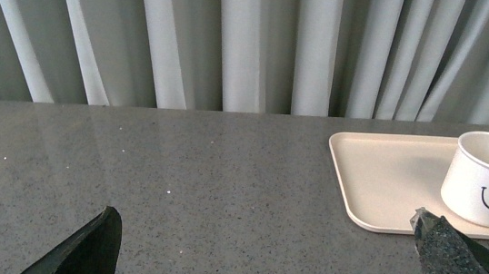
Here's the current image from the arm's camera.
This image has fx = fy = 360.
The gripper tips — how far from the mug at pixel x=486, y=181? Tell me briefly.
Measured at the fingertips, my distance to the mug at pixel x=486, y=181 is 39.1cm.

